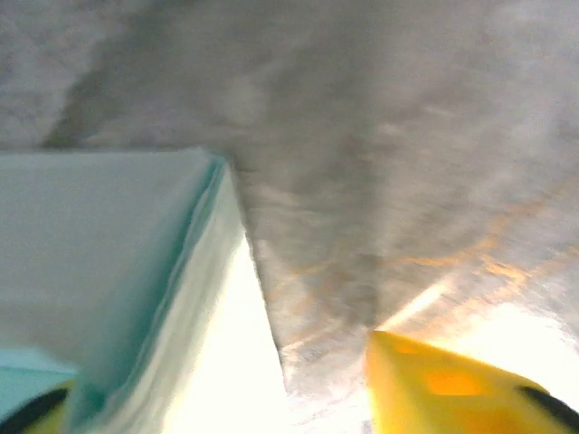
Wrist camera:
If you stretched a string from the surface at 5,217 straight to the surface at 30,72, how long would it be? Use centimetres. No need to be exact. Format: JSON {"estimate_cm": 3}
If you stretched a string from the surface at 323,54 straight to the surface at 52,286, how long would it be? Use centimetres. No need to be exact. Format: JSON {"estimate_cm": 6}
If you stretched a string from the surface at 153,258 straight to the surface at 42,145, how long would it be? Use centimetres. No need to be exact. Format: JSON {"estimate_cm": 3}
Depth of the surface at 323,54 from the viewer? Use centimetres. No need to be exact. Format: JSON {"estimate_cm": 5}
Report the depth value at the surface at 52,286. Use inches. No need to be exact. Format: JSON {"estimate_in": 3}
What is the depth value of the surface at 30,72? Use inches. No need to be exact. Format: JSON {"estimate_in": 2}
